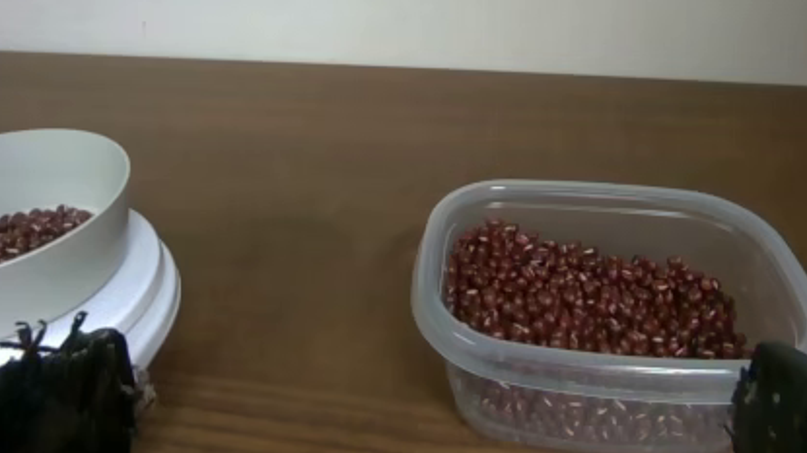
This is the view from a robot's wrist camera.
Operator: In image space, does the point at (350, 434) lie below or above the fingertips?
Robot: below
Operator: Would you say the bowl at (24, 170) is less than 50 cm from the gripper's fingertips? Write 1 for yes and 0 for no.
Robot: 1
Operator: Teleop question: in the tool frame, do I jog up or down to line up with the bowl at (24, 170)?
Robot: down
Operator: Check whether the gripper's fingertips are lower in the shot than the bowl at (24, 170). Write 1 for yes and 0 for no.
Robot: 1
